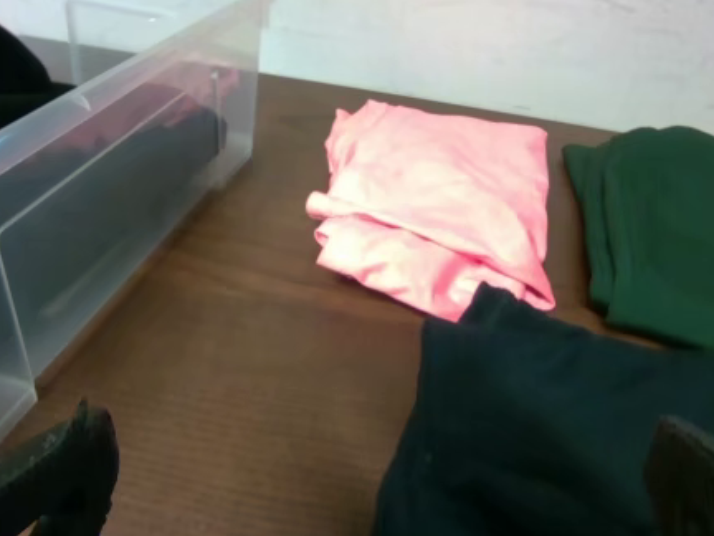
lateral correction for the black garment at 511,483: right
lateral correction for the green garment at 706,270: right
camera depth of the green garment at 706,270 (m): 0.339
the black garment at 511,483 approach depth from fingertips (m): 0.092
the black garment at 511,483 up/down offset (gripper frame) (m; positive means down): 0.106
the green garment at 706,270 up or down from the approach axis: down
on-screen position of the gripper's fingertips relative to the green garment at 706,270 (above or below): below
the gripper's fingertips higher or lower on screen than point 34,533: higher
